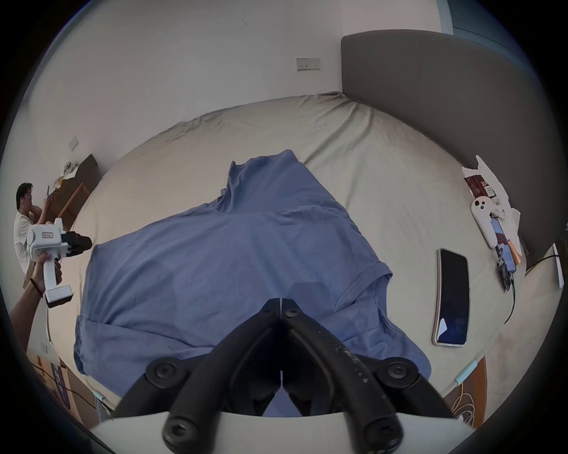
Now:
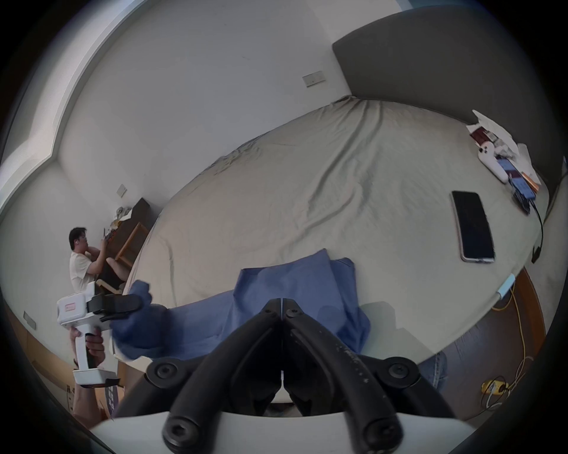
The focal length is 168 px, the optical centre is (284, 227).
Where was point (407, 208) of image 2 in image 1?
[385, 257]
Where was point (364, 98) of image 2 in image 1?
[355, 100]
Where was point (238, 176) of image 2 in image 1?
[187, 150]
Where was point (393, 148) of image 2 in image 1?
[380, 165]
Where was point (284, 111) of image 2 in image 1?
[263, 88]
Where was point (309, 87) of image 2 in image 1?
[300, 71]
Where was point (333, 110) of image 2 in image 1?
[317, 101]
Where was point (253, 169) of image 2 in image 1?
[205, 146]
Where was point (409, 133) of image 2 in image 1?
[400, 153]
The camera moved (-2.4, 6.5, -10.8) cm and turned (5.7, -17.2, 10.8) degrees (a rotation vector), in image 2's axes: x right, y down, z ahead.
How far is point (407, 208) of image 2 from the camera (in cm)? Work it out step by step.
Match in image 1: (385, 257)
Lens distortion: too large to triangulate
Depth ~ 26.6 cm
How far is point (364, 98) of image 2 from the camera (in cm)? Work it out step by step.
Match in image 1: (355, 100)
Lens distortion: too large to triangulate
Depth ~ 87.7 cm
